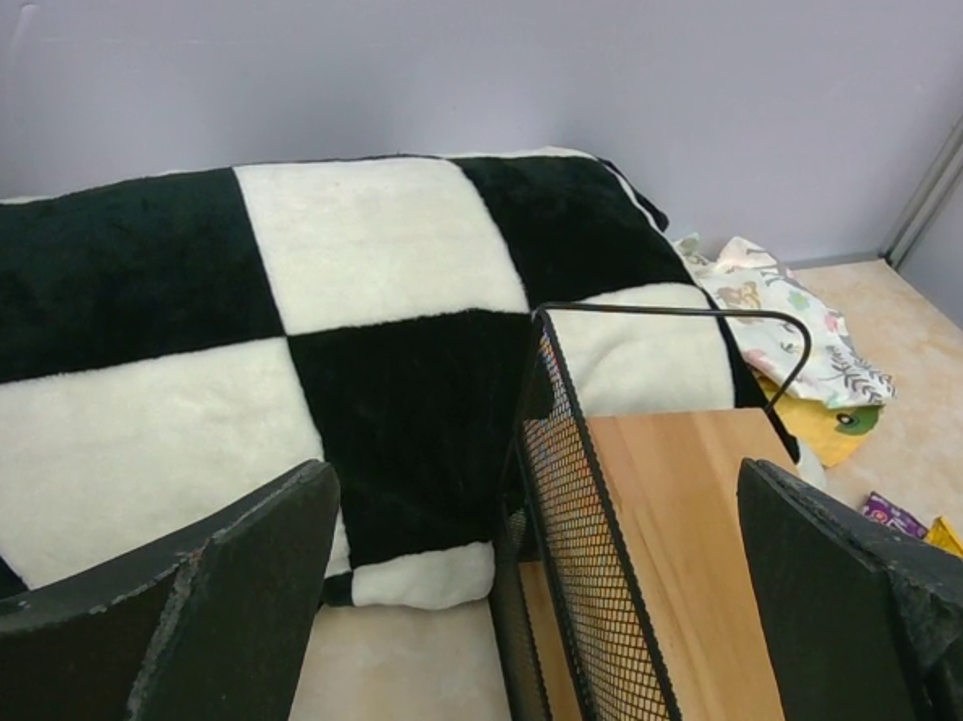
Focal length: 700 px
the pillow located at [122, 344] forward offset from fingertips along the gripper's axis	6 in
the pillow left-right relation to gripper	Left
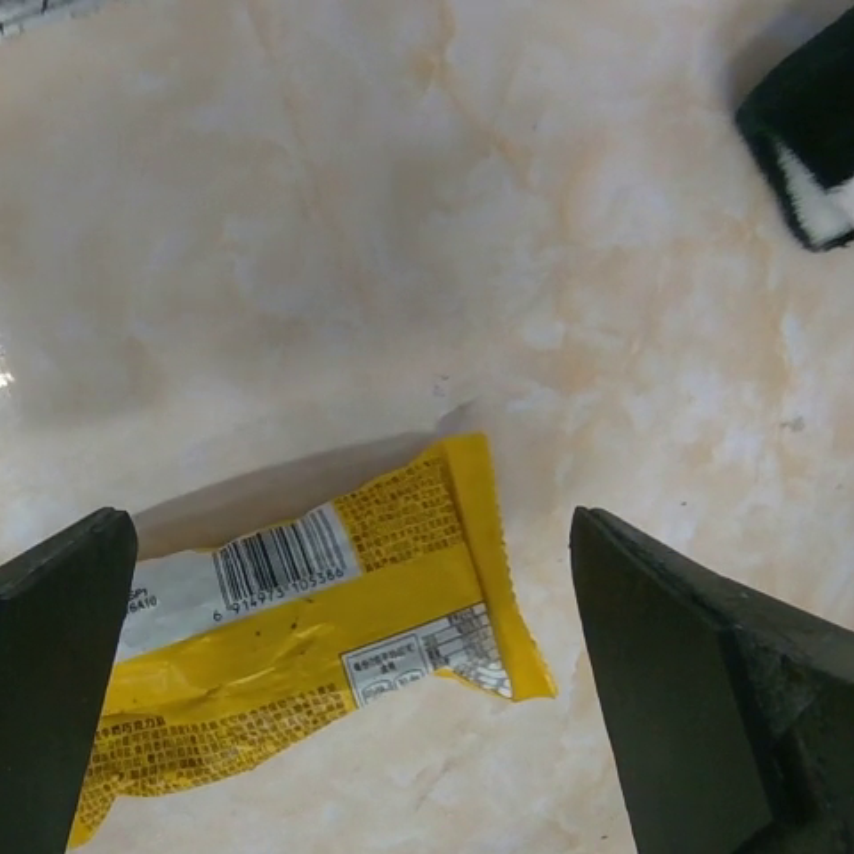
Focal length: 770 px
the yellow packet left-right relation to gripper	Left
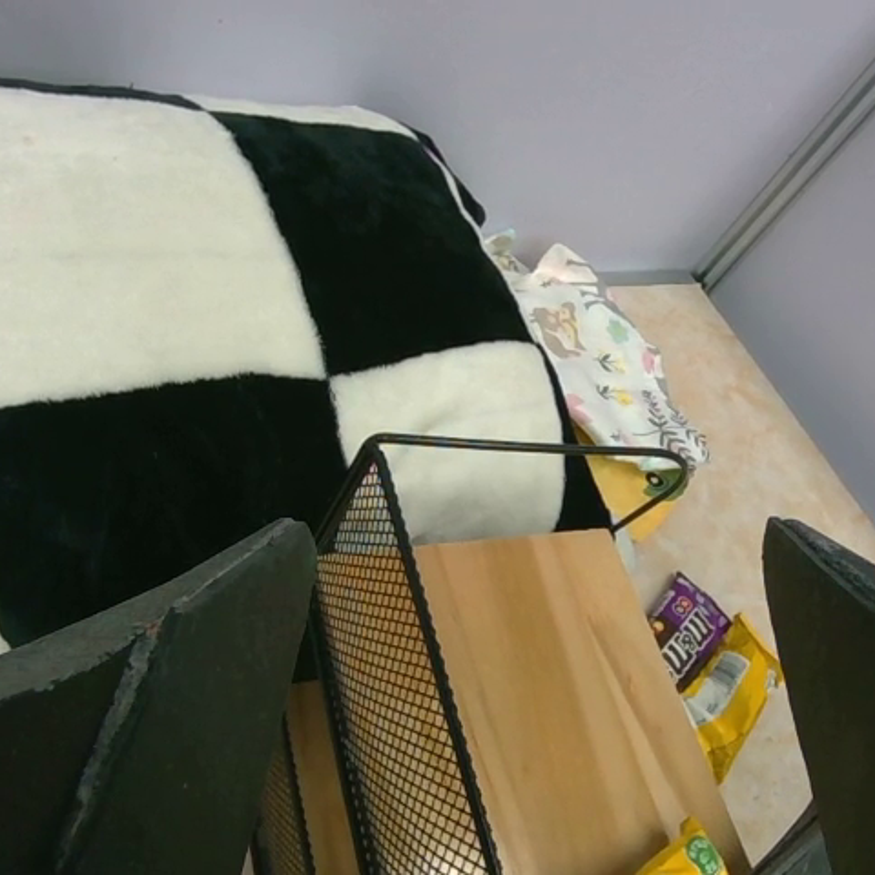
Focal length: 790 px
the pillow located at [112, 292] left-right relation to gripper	Left
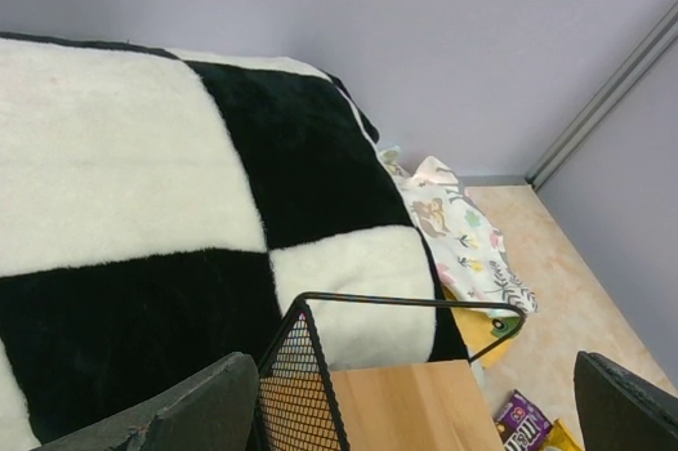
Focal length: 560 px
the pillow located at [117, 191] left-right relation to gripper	Left
